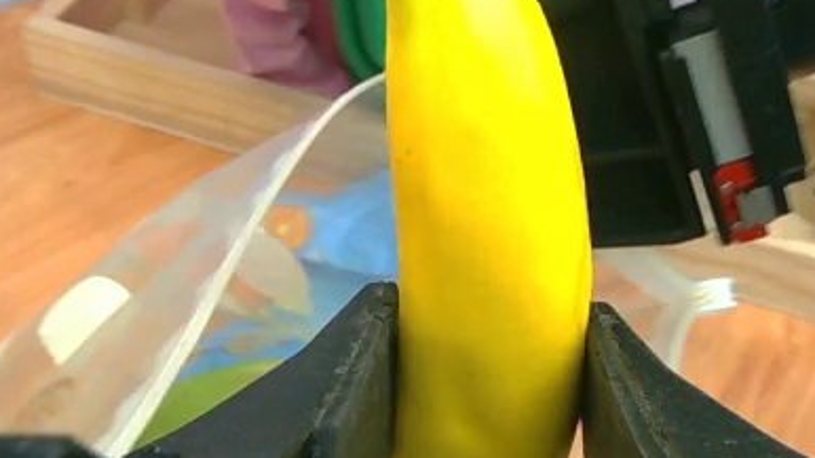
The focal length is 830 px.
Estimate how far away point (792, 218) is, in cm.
61.2
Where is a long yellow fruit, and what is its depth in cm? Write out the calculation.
Position in the image: (486, 163)
Edges: (399, 244), (589, 246)
Size in pixels = sqrt((589 - 399)**2 + (246 - 244)**2) = 190 px
Real size ~ 2.8 cm
Depth = focal length * real size / size in pixels = 830 * 2.8 / 190 = 12.2 cm
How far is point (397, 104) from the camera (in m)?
0.114
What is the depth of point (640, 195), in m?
0.199
